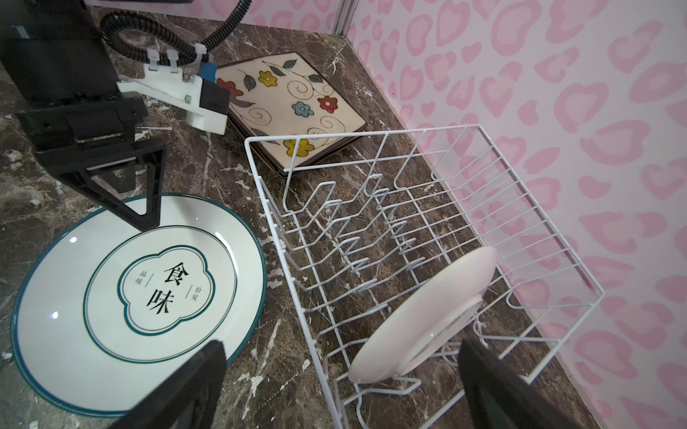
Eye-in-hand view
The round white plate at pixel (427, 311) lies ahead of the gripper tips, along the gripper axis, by 0.080m.
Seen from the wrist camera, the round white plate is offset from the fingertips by 0.069m right.
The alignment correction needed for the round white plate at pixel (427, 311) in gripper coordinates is 0.069m right and 0.064m down.
